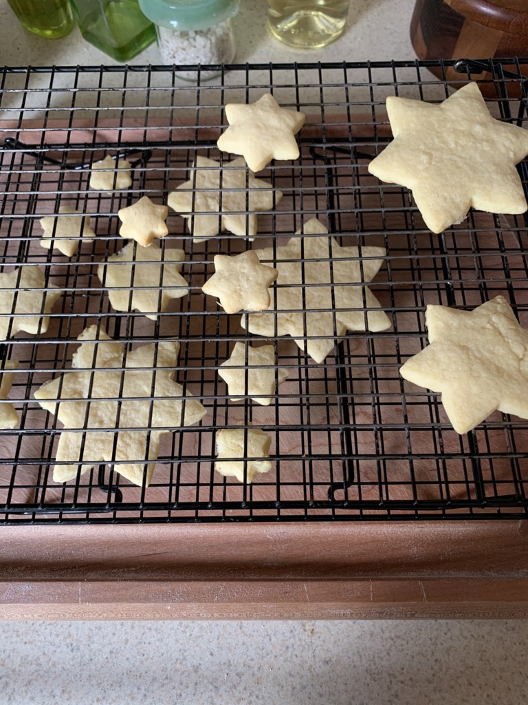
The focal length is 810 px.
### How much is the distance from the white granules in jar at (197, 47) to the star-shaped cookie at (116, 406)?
307 mm

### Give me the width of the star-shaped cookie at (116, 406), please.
82 mm

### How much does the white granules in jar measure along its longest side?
59 mm

